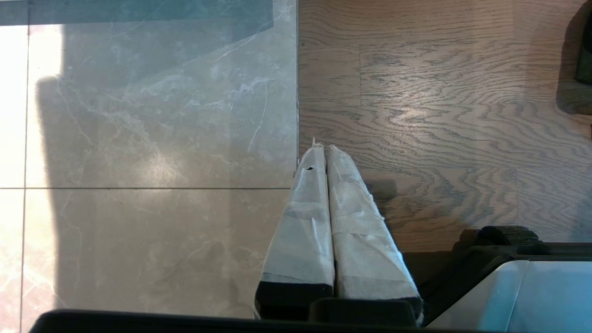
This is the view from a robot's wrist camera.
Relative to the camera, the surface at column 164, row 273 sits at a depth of 61.9 centimetres.
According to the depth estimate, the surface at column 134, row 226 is 62.8 centimetres from the camera.
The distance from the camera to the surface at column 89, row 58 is 64.9 centimetres.
